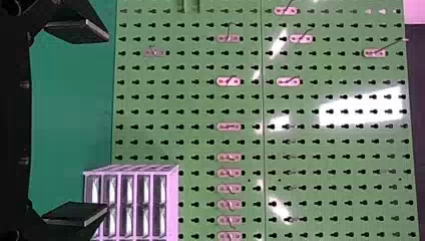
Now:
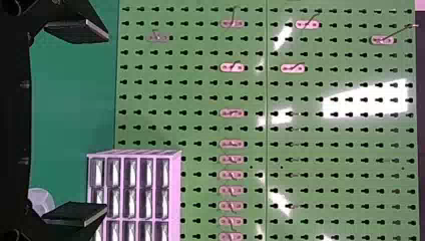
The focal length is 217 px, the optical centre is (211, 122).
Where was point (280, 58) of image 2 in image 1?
[275, 72]
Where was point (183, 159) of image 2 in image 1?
[181, 173]
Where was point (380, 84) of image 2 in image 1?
[374, 96]
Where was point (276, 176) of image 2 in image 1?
[274, 189]
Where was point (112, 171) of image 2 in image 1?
[109, 188]
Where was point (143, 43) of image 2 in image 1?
[140, 58]
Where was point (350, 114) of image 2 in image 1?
[346, 126]
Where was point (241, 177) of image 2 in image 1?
[239, 191]
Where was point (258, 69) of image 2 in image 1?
[254, 83]
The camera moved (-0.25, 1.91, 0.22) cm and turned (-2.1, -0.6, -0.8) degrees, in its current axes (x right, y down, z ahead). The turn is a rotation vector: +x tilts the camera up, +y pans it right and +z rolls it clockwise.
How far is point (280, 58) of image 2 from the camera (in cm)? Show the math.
In image 1: (275, 72)
Lens distortion: small
With the camera's turn undone = (275, 72) rotated by (2.1, 0.6, 0.8) degrees = (279, 64)
Parallax in y = 64 - 58 = 6 px, too small to triangulate
Depth by eye ≈ 71.0 cm
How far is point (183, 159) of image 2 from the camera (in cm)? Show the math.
In image 1: (181, 173)
Lens distortion: small
With the camera's turn undone = (181, 173) rotated by (2.1, 0.6, 0.8) degrees = (183, 164)
Parallax in y = 164 - 159 = 5 px, too small to triangulate
Depth by eye ≈ 71.5 cm
